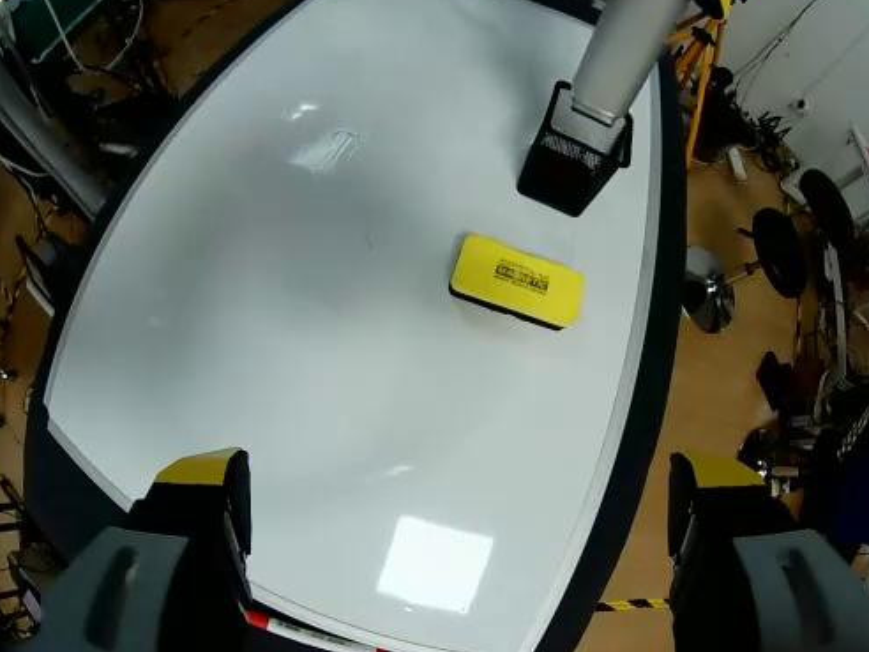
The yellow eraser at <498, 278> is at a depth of 29.9 centimeters.
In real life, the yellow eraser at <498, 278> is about 10.8 centimeters long.
